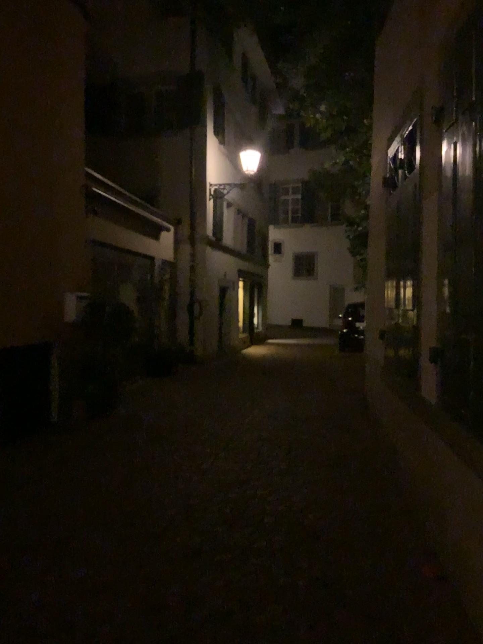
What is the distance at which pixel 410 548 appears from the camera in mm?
3285

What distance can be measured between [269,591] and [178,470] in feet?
6.66

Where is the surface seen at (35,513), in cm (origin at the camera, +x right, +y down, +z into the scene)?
(-142, 137, 374)

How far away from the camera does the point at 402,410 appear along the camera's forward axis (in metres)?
4.43

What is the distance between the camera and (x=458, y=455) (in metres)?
3.08

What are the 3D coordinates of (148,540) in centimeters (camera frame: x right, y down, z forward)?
(-58, 142, 341)

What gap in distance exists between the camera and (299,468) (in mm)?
4836

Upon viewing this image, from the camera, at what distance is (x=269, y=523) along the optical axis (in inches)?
145

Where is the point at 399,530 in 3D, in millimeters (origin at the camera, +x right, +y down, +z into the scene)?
(1043, 1411, 3533)

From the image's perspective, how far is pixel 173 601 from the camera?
2.77 metres

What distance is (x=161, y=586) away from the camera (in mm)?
2906

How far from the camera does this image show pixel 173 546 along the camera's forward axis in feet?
11.0

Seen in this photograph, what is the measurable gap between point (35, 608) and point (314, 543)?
1641 millimetres

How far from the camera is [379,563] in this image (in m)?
3.12
